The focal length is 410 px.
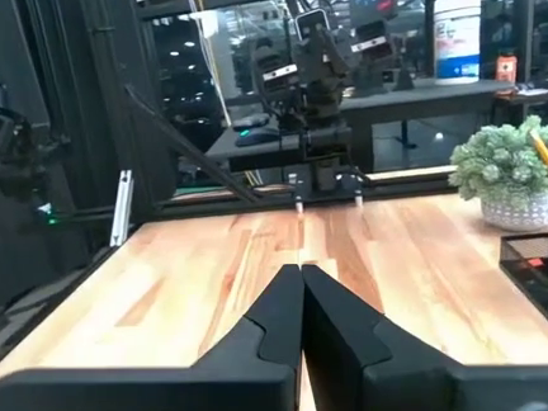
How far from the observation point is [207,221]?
2.471ft

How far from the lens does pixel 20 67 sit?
225.9 centimetres

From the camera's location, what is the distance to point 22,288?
2.22 meters

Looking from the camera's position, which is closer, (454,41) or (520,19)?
(454,41)

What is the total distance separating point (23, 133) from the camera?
0.77m

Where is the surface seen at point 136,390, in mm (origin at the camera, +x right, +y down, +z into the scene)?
(-12, 16, 35)

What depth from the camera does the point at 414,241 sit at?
1.841 feet

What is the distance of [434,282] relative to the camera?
1.501 ft

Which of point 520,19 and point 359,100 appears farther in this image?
point 520,19

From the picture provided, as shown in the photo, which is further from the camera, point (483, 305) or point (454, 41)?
point (454, 41)

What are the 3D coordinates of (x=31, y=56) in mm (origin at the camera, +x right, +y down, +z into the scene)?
(-1397, -857, 2332)

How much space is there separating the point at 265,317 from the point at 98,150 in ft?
9.36

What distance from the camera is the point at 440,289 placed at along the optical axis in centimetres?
44.2

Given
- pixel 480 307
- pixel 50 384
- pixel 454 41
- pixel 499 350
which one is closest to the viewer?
pixel 50 384

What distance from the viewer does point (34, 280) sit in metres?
2.29

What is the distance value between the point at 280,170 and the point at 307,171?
22.4 centimetres

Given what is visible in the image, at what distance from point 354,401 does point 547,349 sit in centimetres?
35.6

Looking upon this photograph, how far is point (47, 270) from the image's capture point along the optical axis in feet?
7.76

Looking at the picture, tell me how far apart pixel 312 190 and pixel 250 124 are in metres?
0.65

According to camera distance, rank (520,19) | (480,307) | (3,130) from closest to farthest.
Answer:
(480,307) < (3,130) < (520,19)

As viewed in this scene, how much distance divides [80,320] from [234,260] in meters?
0.21

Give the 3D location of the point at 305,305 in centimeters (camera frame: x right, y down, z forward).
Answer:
(0.6, 2.1, 8.5)

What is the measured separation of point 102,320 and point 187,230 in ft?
0.89
